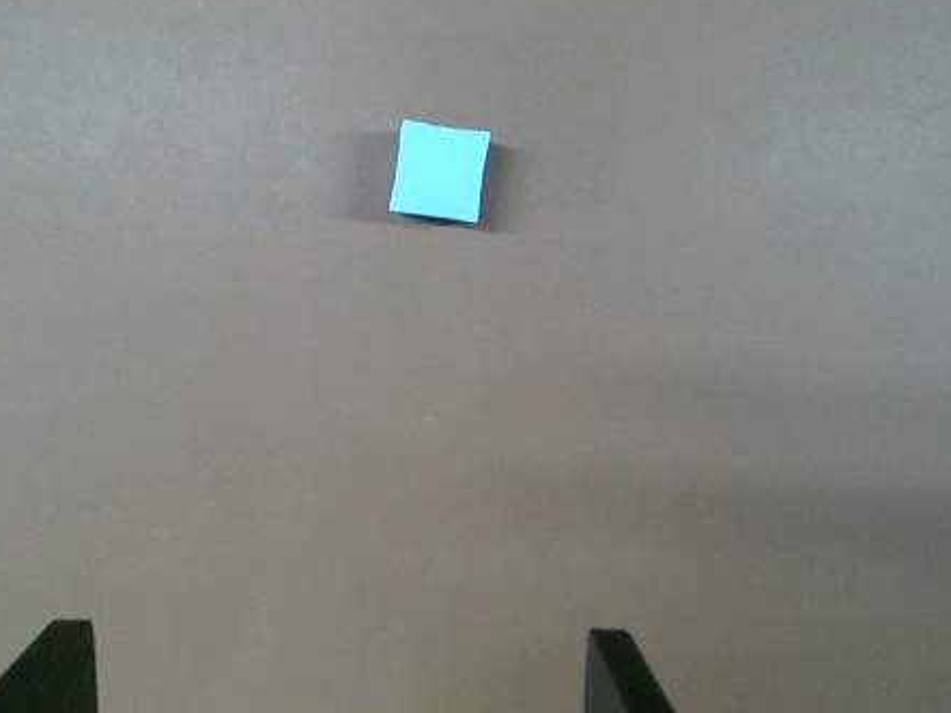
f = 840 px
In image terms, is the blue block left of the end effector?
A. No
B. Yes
A
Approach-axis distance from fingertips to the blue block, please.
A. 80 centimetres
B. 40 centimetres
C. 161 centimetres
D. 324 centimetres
B
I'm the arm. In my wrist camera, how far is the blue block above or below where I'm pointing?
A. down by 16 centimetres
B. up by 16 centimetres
B
